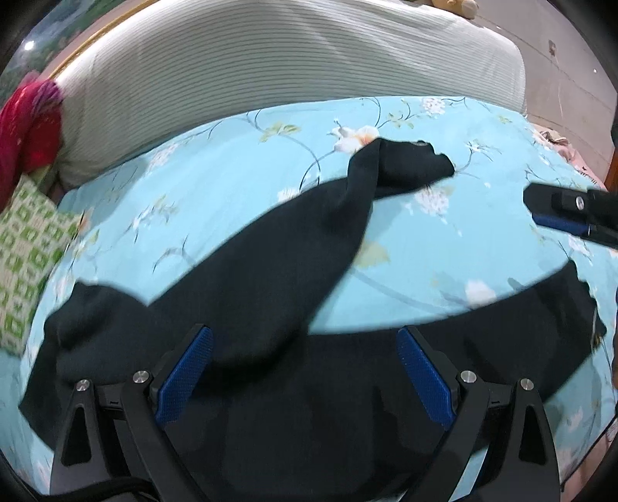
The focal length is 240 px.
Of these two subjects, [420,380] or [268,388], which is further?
[268,388]

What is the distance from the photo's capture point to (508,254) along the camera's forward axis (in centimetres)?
19.6

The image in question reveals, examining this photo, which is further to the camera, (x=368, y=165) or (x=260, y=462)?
(x=368, y=165)

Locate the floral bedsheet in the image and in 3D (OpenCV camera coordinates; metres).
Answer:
[231,162], at (-0.116, -0.159, 0.349)

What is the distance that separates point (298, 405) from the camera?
14.2 centimetres

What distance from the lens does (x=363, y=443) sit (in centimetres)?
12.0

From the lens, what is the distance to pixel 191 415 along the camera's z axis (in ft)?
0.45

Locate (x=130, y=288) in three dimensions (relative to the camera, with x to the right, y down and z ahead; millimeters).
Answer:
(-220, 35, 244)

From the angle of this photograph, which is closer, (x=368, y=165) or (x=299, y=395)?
(x=299, y=395)

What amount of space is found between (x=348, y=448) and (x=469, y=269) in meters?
0.20

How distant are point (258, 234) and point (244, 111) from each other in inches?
13.94

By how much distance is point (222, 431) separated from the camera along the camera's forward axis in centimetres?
13.1

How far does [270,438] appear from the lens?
0.13 m

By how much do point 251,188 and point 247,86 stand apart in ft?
0.85

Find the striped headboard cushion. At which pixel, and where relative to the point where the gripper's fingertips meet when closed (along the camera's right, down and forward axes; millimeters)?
[270, 58], offset (-65, -429, 207)

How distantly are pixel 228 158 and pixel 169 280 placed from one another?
22.4 centimetres

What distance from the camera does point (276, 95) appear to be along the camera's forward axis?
402 millimetres

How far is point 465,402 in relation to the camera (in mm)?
54

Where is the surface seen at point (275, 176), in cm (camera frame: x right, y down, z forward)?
(-4.1, -12.0, 32.3)
